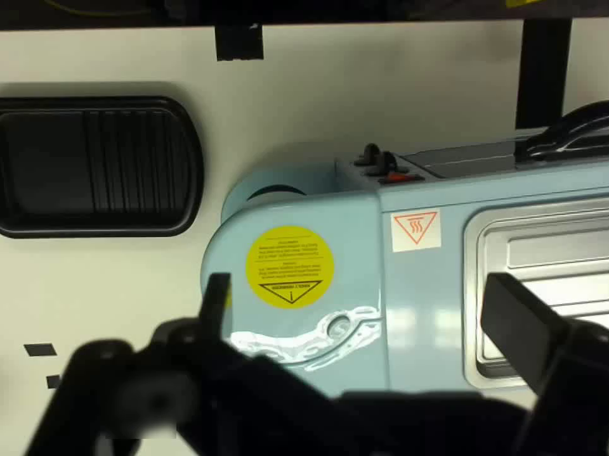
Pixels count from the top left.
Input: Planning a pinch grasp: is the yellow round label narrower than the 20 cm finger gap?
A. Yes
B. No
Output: A. Yes
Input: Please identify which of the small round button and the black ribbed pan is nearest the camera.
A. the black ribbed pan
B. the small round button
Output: B. the small round button
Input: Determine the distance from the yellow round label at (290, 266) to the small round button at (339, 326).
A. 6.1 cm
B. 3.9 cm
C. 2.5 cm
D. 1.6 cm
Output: A. 6.1 cm
